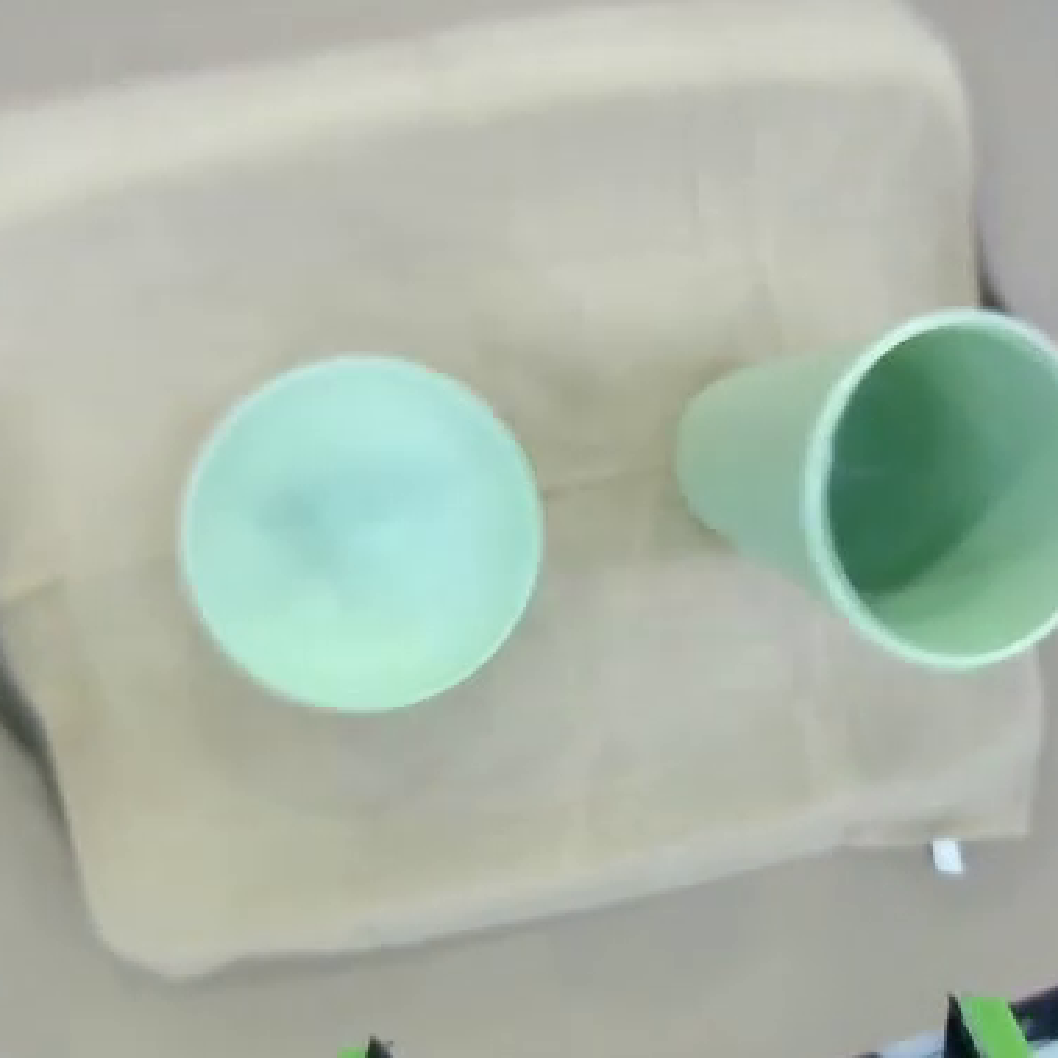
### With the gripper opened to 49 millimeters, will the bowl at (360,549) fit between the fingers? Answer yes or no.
no

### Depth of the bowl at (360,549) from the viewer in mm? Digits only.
356

